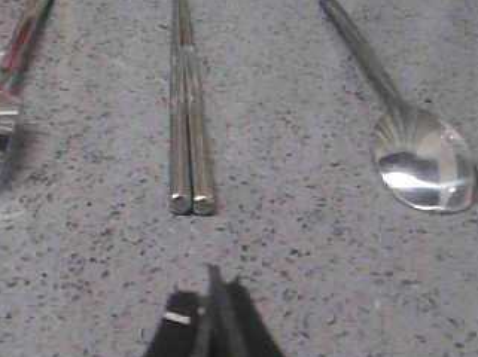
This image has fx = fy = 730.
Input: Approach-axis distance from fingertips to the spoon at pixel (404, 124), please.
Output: 17.8 cm.
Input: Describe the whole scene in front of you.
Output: Shiny metal utensils are laid out on a grey speckled surface. A pair of chopsticks lies near the middle with a spoon on the right, and another metal utensil is partly cut off at the left edge. The dark tip of my gripper shows at the bottom.
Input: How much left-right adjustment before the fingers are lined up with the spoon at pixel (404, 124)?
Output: Right by 7.7 cm.
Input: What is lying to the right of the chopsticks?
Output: A metal spoon
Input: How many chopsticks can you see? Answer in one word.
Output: Two
